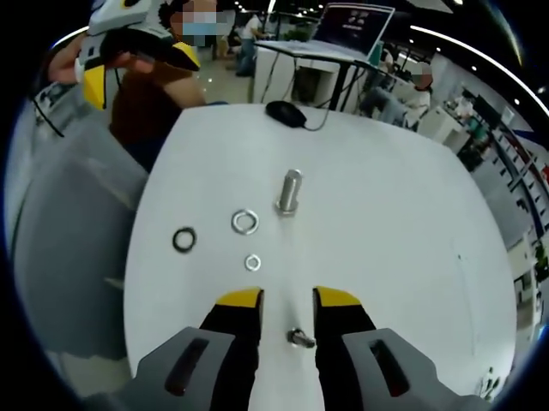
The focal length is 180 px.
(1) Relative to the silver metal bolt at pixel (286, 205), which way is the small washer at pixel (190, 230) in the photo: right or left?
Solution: Left
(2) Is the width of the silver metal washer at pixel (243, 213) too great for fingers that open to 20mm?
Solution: Yes
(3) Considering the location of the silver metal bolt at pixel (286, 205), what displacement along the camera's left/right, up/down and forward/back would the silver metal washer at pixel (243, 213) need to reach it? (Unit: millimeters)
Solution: Right 57mm, up 11mm, back 7mm
